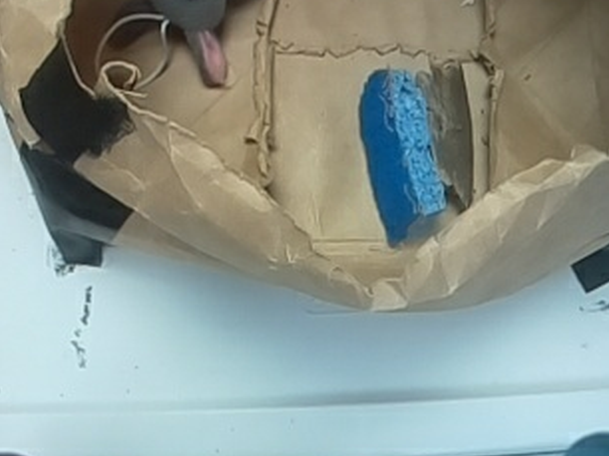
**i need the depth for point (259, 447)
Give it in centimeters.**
28.6 cm

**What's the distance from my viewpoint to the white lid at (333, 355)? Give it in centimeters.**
29.4 cm

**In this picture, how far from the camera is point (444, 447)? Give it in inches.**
11.3 in

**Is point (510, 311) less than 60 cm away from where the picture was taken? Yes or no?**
Yes

